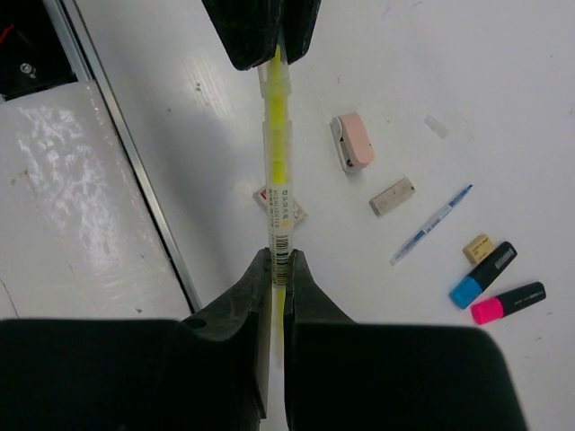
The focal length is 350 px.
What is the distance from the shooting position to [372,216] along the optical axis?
1.357 ft

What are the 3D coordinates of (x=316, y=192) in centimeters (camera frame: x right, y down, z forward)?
(2.4, -2.3, 40.1)

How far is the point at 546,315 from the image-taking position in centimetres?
45.9

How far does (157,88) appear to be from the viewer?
370 mm

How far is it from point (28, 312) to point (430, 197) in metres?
0.447

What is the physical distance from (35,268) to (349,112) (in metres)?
0.366

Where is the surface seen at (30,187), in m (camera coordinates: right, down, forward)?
(-0.255, -0.025, 0.336)

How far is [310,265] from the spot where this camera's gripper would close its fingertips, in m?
0.250

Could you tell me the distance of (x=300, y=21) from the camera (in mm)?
105

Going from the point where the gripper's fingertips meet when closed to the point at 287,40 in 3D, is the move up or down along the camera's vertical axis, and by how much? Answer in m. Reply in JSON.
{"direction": "up", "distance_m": 0.073}

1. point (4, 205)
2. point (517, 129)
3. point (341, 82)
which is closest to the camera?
point (4, 205)

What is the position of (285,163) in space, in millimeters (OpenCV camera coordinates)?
(-4, -17, 123)

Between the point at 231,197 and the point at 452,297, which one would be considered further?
the point at 452,297

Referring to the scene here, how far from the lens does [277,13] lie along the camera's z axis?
0.097 m

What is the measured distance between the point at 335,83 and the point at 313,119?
5.4cm

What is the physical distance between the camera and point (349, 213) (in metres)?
0.408

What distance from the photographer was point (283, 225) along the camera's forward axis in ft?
0.434

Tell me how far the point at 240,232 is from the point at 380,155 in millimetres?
187

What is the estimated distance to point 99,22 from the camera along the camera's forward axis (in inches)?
14.21

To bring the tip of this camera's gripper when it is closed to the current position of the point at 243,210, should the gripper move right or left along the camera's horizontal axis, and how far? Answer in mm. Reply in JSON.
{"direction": "left", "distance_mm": 51}

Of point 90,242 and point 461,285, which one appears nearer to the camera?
point 90,242

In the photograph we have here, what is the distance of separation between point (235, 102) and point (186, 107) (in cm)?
5.3

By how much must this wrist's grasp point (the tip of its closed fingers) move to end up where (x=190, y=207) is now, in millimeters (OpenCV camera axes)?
(-104, -24, 222)

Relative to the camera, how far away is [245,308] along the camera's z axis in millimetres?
85

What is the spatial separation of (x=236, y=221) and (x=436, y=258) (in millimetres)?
244

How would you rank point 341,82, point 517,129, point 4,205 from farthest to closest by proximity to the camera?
point 517,129
point 341,82
point 4,205

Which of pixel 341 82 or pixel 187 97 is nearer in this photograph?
pixel 187 97
